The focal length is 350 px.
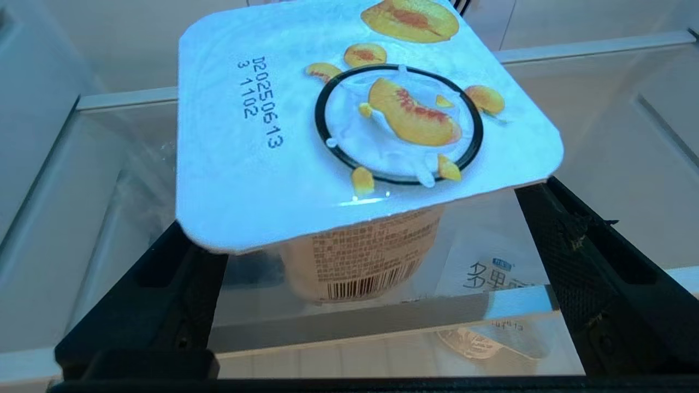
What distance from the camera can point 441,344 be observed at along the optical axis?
227mm

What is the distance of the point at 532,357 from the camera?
0.717 feet

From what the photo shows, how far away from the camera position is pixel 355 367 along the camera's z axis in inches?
8.96

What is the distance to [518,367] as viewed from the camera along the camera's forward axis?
0.717 ft

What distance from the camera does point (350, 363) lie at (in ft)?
0.751

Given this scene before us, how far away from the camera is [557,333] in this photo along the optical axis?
0.223 m

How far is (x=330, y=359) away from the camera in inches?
9.11
